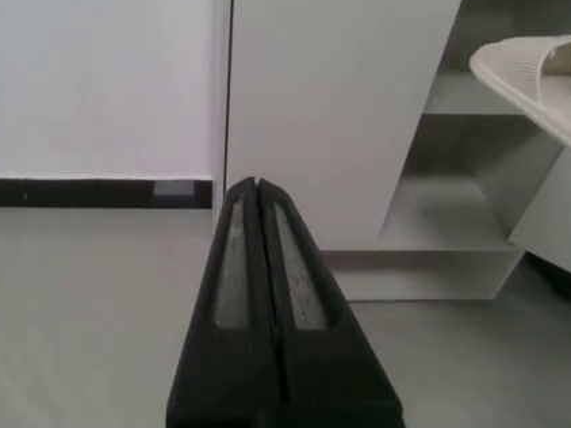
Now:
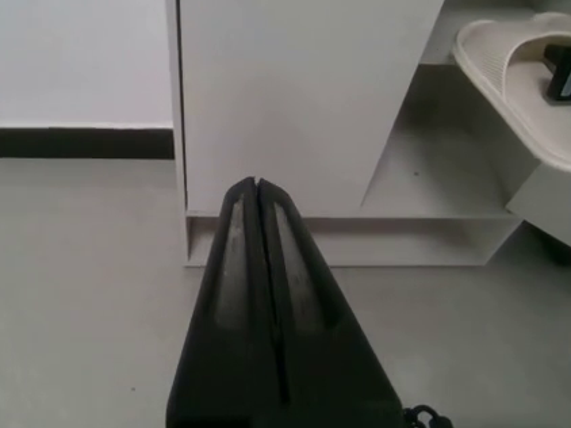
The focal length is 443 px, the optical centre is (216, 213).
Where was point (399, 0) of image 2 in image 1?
[407, 60]
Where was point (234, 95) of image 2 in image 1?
[272, 138]
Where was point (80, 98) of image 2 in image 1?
[120, 152]
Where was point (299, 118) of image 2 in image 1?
[326, 158]
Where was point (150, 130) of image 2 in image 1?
[185, 181]
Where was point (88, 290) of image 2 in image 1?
[128, 324]
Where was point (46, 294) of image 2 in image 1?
[88, 328]
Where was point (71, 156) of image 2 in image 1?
[106, 205]
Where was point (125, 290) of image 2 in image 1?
[162, 324]
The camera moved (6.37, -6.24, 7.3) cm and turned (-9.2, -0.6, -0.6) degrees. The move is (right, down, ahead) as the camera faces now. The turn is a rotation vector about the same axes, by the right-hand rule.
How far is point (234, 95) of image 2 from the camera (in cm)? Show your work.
Match in image 1: (272, 138)
Lens distortion: small
Corrected for the turn = (272, 138) rotated by (9.2, 0.6, 0.6) degrees = (280, 63)
Disparity in x = 280 - 234 = 46 px
Pixels from centre = 280 - 216 = 64 px
Depth = (focal length * move right - pixels from centre * move ahead) / disparity = (443 * 6.37 - 64 * 7.3) / 46 = (2821.91 - 467.2) / 46 = 2354.71 / 46 = 51.2 cm
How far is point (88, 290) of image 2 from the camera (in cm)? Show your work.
Match in image 1: (128, 324)
Lens distortion: small
Corrected for the turn = (128, 324) rotated by (9.2, 0.6, 0.6) degrees = (134, 250)
Disparity in x = 134 - 88 = 46 px
Pixels from centre = 134 - 216 = -82 px
Depth = (focal length * move right - pixels from centre * move ahead) / disparity = (443 * 6.37 - (-82) * 7.3) / 46 = (2821.91 - (-598.6)) / 46 = 3420.51 / 46 = 74.4 cm
